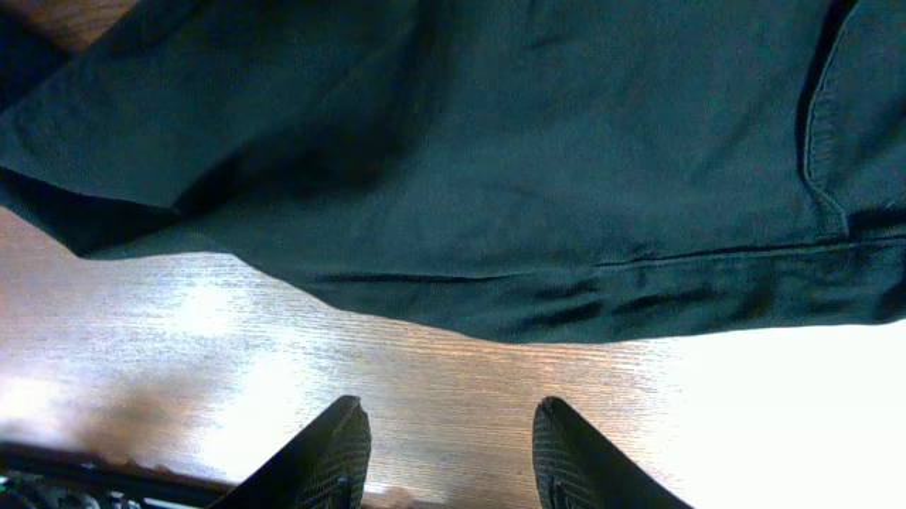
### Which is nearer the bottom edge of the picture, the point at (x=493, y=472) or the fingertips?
The point at (x=493, y=472) is nearer the bottom of the picture than the fingertips.

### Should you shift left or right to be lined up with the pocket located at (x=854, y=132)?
Relative to the gripper, the pocket located at (x=854, y=132) is on the right.

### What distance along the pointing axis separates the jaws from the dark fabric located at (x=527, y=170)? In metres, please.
In the pointing direction, the distance still to close between the jaws and the dark fabric located at (x=527, y=170) is 0.117 metres.

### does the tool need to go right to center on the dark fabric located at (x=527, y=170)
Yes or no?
Yes.

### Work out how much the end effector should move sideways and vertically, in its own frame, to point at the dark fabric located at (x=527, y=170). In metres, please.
The alignment correction needed for the dark fabric located at (x=527, y=170) in the gripper frame is 0.032 metres right and 0.023 metres up.

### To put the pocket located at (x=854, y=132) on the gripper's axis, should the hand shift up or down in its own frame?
To aim directly at the pocket located at (x=854, y=132), the end effector must shift, in its own frame, up.

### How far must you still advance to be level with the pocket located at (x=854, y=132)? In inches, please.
In the gripper's forward direction, the gap from the tips to the pocket located at (x=854, y=132) measures 4.1 inches.

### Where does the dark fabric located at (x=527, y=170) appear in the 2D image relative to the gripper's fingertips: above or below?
In the 2D image, the dark fabric located at (x=527, y=170) is above the gripper's fingertips.

